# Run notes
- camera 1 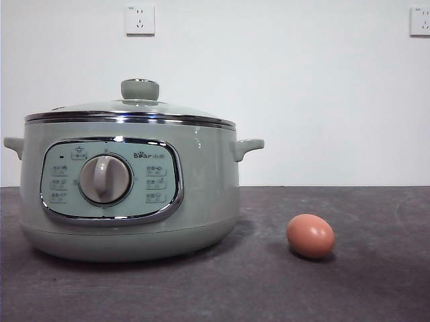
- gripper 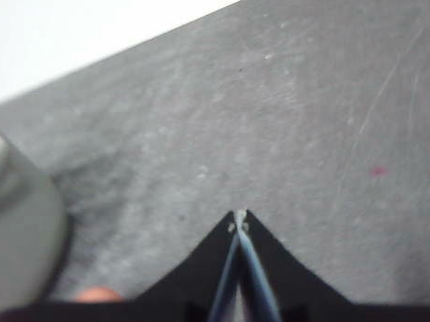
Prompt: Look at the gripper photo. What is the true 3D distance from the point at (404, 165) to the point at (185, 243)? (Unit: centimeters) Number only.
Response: 16.8

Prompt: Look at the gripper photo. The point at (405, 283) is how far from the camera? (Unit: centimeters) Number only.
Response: 21.7

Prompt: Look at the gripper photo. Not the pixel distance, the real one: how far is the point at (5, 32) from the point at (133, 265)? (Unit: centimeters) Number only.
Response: 72.0

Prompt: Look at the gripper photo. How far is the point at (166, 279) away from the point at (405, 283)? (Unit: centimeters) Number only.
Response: 17.3

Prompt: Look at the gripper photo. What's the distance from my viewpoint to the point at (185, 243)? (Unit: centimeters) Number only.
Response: 32.3

